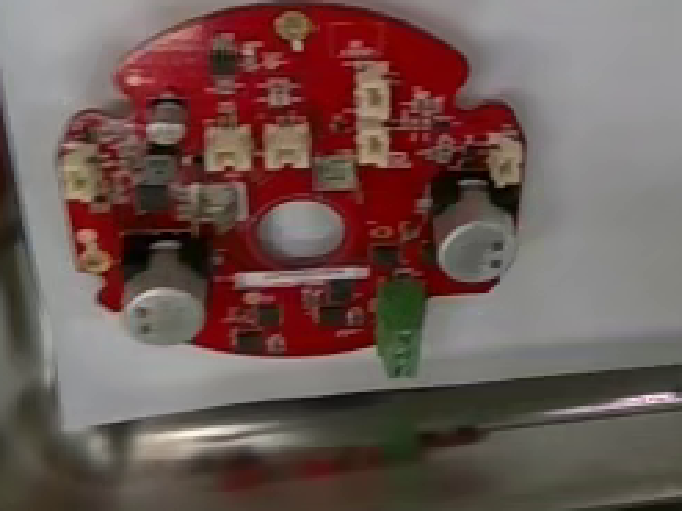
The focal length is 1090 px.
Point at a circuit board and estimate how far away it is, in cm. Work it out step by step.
Pixel: (258, 178)
Edges: (59, 150), (516, 209)
Size in pixels = sqrt((516 - 59)^2 + (209 - 150)^2) = 461 px
Physical size: about 8.9 cm
Depth = focal length * physical size / size in pixels = 1090 * 8.9 / 461 = 21.0 cm
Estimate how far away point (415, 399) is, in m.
0.254
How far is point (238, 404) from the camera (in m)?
0.248
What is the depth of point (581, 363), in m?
0.259
